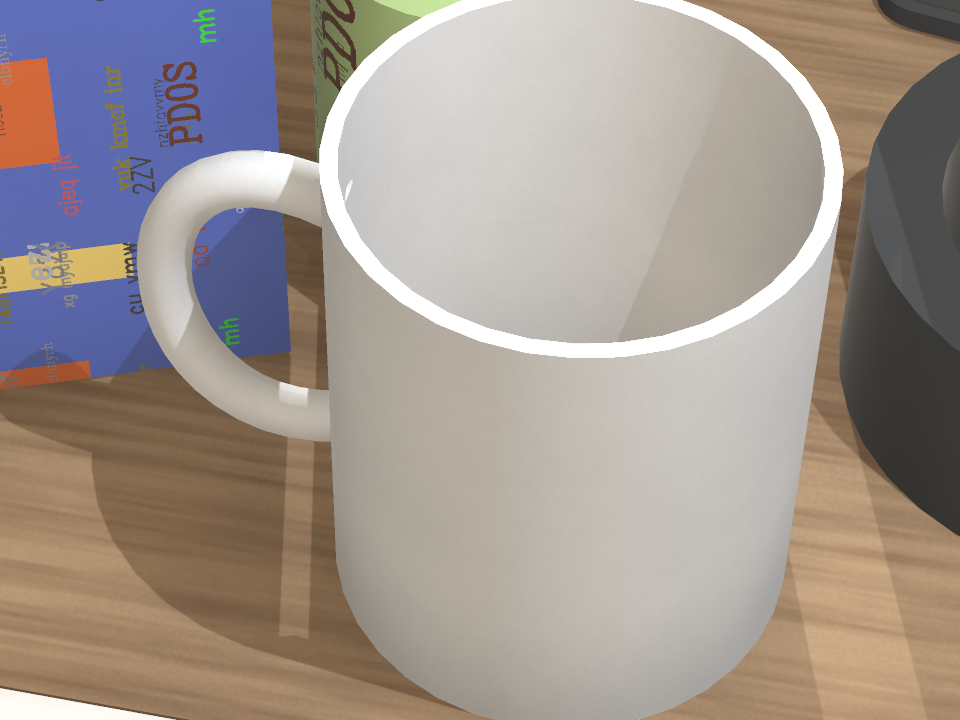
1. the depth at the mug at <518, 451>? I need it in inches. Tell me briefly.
The depth is 18.6 in.
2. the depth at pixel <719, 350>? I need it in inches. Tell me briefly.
The depth is 18.1 in.
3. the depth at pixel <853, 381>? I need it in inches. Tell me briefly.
The depth is 22.6 in.
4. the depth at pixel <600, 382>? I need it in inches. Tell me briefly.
The depth is 18.0 in.
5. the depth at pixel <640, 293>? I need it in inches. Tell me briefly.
The depth is 22.1 in.
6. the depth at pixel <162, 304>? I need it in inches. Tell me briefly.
The depth is 20.7 in.
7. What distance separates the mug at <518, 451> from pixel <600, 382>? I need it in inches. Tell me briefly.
About 0.9 in apart.
